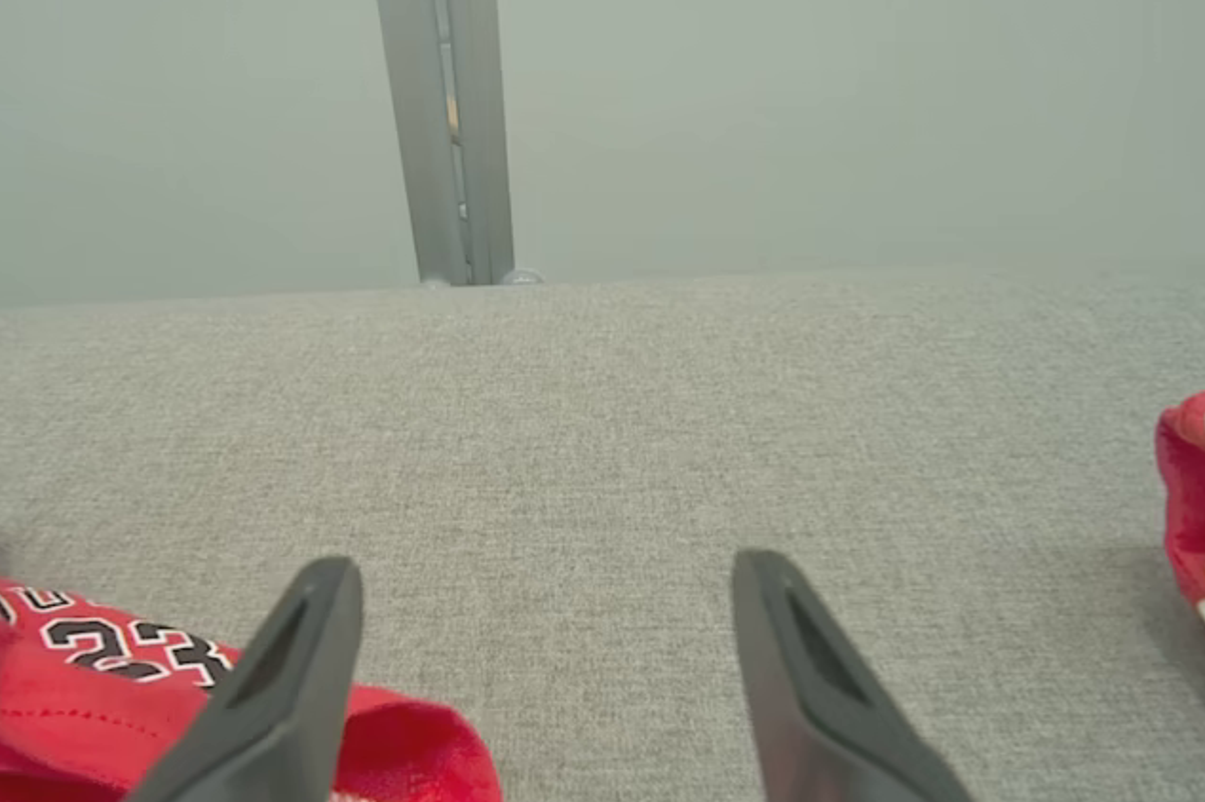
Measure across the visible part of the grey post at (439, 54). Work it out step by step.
True size ≈ 7.5 cm
Endpoints: (386, 58), (499, 51)
Size in pixels = √((499 − 386)² + (58 − 51)²) = 113 px
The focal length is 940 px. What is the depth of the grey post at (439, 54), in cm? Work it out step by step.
Depth = focal length × true size ÷ size in pixels = 940 × 7.5 ÷ 113 = 62.4 cm
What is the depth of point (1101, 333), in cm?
31.8
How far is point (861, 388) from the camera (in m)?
0.291
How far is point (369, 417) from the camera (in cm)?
29.3
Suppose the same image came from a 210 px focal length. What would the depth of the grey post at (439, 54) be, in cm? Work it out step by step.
Depth = focal length × true size ÷ size in pixels = 210 × 7.5 ÷ 113 = 13.9 cm
